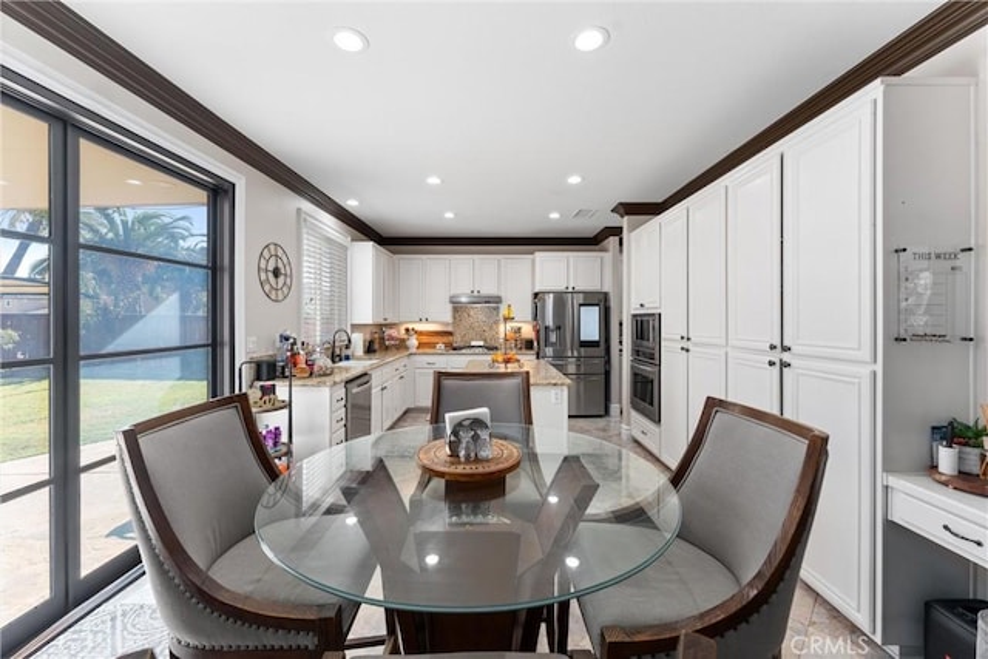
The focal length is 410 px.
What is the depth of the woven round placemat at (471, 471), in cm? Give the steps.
Edge pixels: (417, 461), (521, 459)
True size ≈ 36.2 cm
Size in the image = √((521 − 417)² + (461 − 459)²) = 104 px
Distance from the camera = focal length × true size / size in the image = 410 × 36.2 / 104 = 142.7 cm
